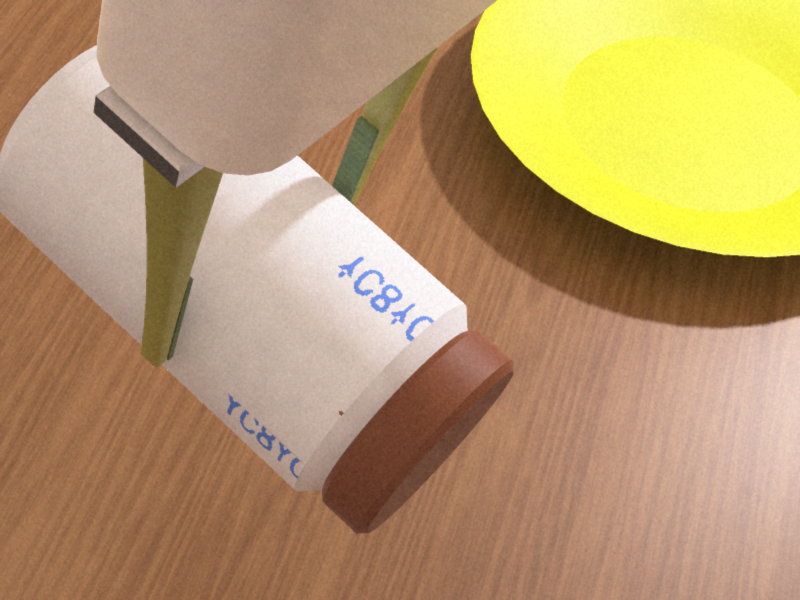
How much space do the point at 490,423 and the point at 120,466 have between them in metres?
0.123

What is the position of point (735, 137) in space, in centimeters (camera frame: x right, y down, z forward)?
(13.7, -6.6, 61.4)

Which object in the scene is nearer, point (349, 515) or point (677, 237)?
point (349, 515)

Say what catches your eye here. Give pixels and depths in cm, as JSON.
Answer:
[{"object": "jar", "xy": [266, 306], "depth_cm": 34.9}]

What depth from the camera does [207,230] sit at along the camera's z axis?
35.3cm

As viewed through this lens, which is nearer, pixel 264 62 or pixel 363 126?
pixel 264 62

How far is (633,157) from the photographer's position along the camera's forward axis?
23.57 inches

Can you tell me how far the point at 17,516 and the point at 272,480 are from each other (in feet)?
0.261

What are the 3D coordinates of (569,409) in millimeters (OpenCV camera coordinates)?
(58, 37, 515)

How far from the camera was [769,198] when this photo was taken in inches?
23.32

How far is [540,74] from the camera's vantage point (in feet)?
2.031

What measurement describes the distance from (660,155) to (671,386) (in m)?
0.116

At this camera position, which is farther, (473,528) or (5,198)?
(473,528)

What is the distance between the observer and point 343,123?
1.961 feet

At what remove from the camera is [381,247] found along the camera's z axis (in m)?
0.364

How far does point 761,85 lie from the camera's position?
639 mm

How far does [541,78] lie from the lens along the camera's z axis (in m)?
0.618
